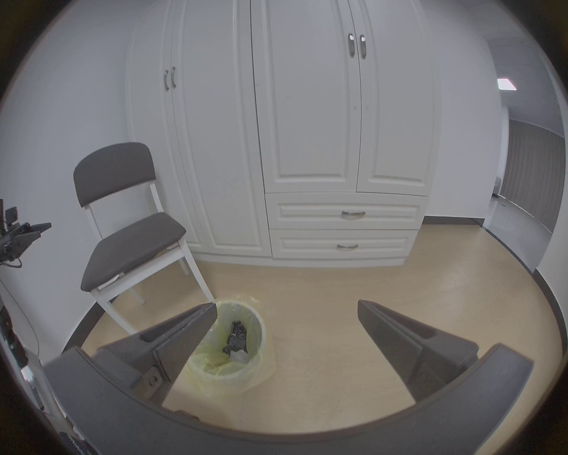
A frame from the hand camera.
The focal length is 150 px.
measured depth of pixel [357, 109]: 45.3 cm.
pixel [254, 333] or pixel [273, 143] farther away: Pixel [273, 143].
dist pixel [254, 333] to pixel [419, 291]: 84.3 cm.
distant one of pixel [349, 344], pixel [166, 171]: Pixel [166, 171].
